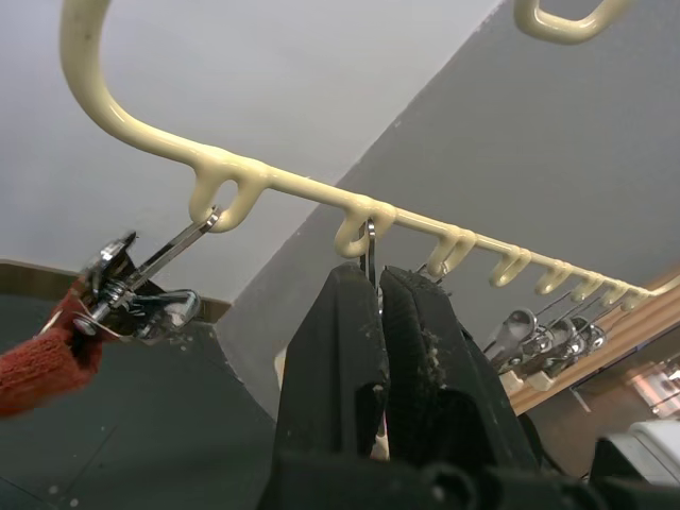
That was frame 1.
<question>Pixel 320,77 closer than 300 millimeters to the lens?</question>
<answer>No</answer>
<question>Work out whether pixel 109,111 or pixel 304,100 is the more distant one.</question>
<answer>pixel 304,100</answer>
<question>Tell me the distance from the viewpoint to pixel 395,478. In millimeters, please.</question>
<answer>51</answer>
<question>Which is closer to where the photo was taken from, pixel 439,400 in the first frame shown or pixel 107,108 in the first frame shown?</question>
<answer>pixel 439,400 in the first frame shown</answer>
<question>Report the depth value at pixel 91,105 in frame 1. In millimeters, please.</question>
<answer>98</answer>
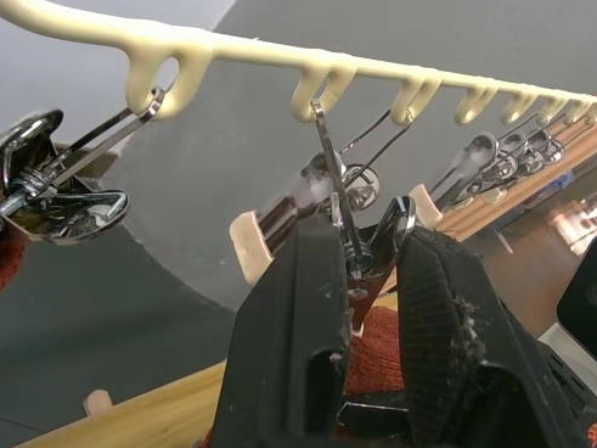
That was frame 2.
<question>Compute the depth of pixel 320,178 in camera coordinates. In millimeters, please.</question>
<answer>119</answer>
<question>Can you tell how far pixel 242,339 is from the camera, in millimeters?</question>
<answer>69</answer>
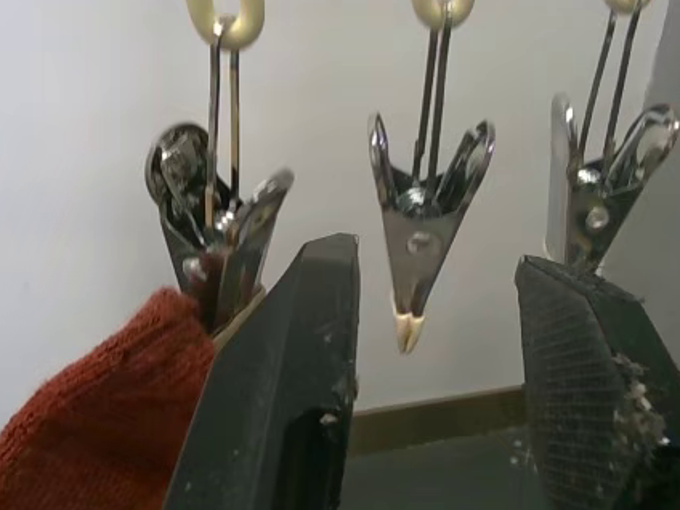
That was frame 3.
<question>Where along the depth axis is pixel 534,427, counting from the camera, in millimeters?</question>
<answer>88</answer>
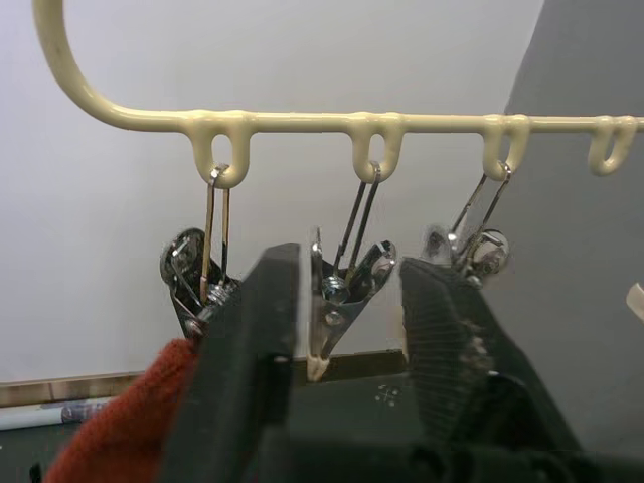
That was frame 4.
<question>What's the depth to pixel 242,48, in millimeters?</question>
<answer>537</answer>
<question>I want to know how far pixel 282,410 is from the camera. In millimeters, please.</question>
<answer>67</answer>
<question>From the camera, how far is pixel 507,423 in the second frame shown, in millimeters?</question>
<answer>63</answer>
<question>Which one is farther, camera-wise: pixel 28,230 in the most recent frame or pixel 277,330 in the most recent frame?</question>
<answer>pixel 28,230 in the most recent frame</answer>
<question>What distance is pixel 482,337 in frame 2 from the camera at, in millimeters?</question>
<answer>66</answer>
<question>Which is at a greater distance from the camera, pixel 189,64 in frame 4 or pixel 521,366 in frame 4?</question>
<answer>pixel 189,64 in frame 4</answer>
